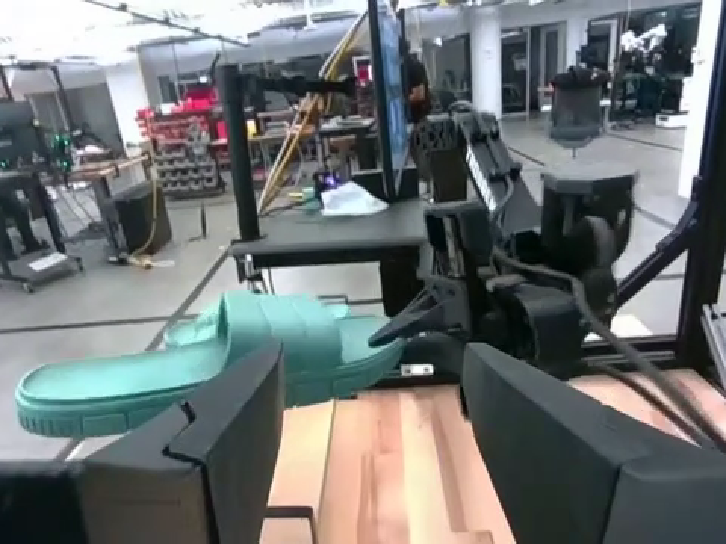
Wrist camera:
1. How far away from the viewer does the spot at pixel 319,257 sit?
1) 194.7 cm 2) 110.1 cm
2
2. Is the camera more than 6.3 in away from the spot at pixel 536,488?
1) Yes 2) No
2
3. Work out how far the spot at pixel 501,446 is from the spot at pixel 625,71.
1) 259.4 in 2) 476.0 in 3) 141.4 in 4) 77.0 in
1
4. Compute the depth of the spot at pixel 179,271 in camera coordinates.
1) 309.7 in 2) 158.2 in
2
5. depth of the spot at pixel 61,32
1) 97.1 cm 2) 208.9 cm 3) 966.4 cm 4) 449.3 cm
4
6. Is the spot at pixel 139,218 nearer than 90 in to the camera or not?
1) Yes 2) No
2
